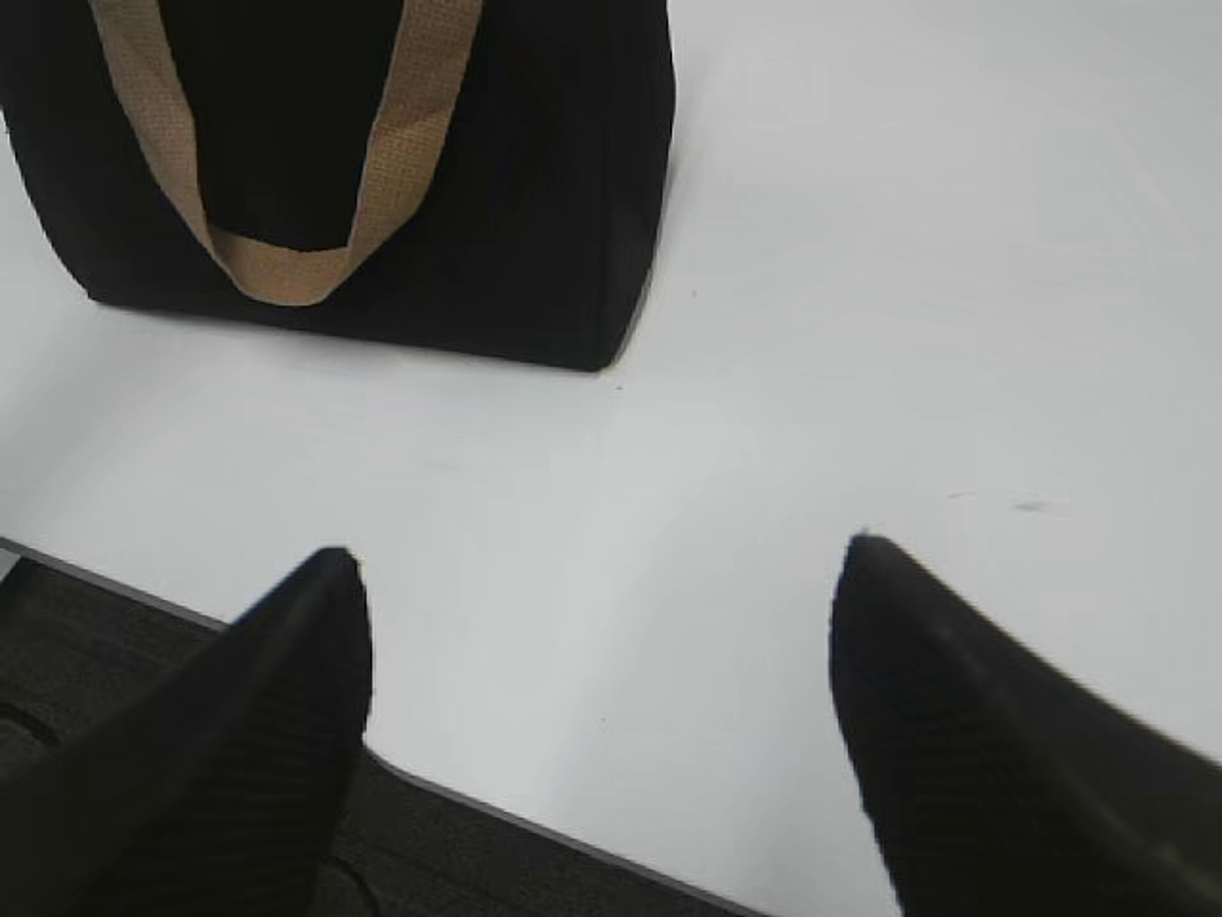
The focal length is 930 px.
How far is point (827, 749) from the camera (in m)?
0.33
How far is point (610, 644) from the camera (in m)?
0.34
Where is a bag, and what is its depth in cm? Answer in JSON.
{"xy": [434, 172], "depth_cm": 35.1}
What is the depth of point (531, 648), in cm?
34.4
